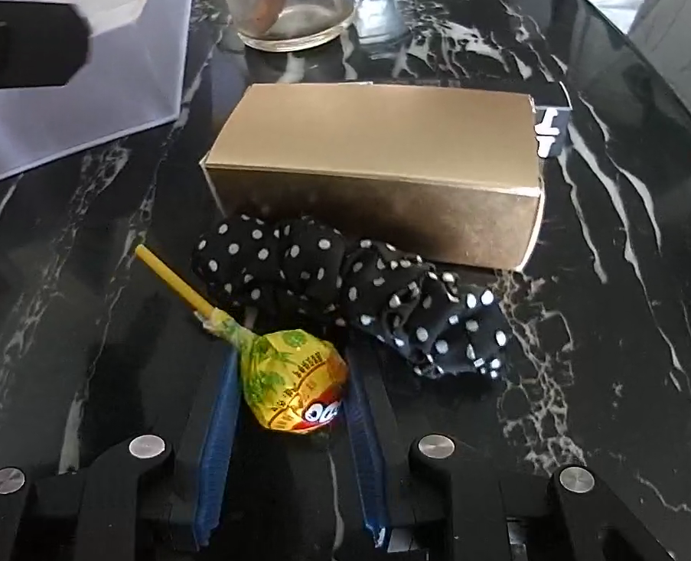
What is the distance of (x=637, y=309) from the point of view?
13.2cm

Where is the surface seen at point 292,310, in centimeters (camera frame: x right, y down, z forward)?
(-1.5, 0.9, 13.8)

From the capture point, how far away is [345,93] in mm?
145

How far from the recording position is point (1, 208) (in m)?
0.20

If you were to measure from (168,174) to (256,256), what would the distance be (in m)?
0.09

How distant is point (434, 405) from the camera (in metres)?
0.13

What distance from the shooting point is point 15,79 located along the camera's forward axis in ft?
0.23

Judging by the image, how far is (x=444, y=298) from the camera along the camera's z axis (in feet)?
0.38

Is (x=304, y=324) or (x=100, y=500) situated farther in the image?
(x=304, y=324)

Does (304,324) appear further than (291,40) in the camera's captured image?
No

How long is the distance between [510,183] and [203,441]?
0.312 feet

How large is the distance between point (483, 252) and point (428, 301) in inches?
1.32

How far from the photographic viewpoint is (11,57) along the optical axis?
0.07m

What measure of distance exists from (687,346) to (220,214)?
0.17 metres

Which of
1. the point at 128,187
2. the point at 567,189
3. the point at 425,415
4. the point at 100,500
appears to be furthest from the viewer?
the point at 128,187

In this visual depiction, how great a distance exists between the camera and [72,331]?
0.15 meters

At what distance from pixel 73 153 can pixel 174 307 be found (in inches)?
5.07

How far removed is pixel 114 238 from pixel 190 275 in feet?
0.14

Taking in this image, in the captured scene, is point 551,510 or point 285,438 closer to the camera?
point 551,510

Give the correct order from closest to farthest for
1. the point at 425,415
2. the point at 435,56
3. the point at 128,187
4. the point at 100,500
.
the point at 100,500
the point at 425,415
the point at 128,187
the point at 435,56

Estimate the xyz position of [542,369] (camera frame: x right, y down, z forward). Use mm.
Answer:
(57, 26, 127)

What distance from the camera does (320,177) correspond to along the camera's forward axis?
128 mm

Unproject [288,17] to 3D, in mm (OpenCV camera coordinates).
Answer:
(-27, -136, 217)
